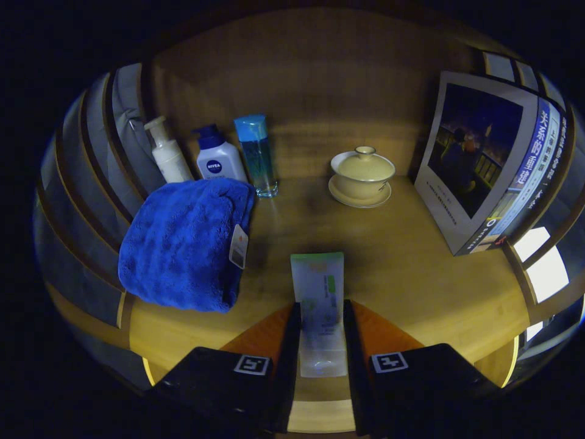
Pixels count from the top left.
the depth at the wooden tabletop at (x=414, y=274) (inches)? Number only.
7.0
I'd like to know which is nearer the camera: point (x=411, y=186) or point (x=176, y=116).
point (x=176, y=116)
How far is point (x=186, y=283) from where the picture was taken (inches)? Number only.
6.1
Tell me if point (x=334, y=138) is farther away than point (x=353, y=111). Reply YES or NO.
YES
dist the wooden tabletop at (x=414, y=274) to point (x=411, y=186) (inches)? Number only.
7.4
Check: point (x=356, y=97) nearer than 18 inches to camera? Reply YES or NO.
YES
